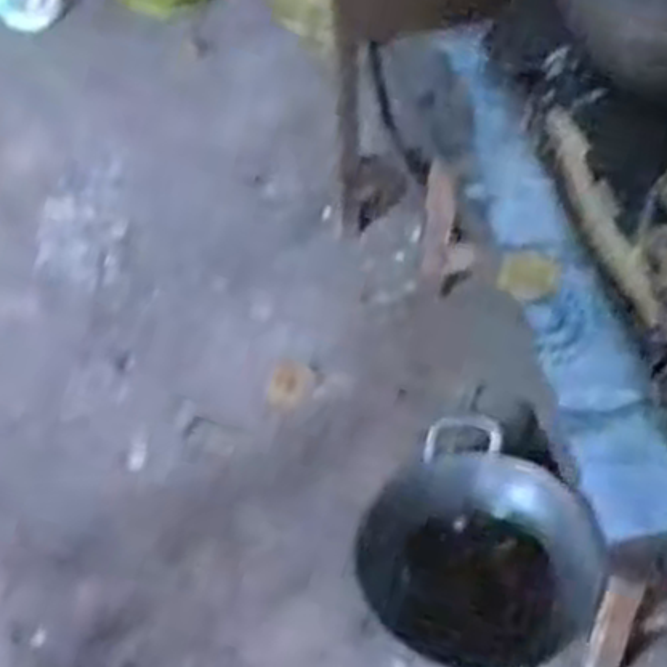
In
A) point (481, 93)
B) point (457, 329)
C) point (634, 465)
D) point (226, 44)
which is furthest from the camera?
point (226, 44)

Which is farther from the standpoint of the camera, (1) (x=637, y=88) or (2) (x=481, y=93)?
(2) (x=481, y=93)

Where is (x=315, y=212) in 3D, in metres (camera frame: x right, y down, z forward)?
(-0.031, -0.207, 2.076)

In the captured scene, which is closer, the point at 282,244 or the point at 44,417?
the point at 44,417

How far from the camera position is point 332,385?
1.86 meters

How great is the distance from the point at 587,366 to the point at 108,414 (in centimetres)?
80.9

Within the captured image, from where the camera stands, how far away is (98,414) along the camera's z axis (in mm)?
1796

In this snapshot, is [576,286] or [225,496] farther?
[225,496]

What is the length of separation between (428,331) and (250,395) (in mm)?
327

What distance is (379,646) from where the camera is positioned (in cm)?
157.5

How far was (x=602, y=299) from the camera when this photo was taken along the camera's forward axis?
51.39 inches

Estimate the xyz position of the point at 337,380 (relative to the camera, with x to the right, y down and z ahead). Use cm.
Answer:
(0.7, 7.3, 187.4)

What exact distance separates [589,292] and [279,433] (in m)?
0.63

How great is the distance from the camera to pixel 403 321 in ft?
6.43

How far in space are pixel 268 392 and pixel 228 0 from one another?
0.99 meters

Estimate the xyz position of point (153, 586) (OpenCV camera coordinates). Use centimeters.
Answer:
(-24.4, 34.2, 164.9)

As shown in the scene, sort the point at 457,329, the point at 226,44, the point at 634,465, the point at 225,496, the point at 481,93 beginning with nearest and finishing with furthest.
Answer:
1. the point at 634,465
2. the point at 481,93
3. the point at 225,496
4. the point at 457,329
5. the point at 226,44

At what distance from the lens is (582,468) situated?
118.9 cm

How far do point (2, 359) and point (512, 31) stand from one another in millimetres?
955

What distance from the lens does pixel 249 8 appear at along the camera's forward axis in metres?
2.44

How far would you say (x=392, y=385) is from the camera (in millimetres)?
1904

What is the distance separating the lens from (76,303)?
1953 millimetres

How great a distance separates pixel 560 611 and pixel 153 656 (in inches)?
20.87
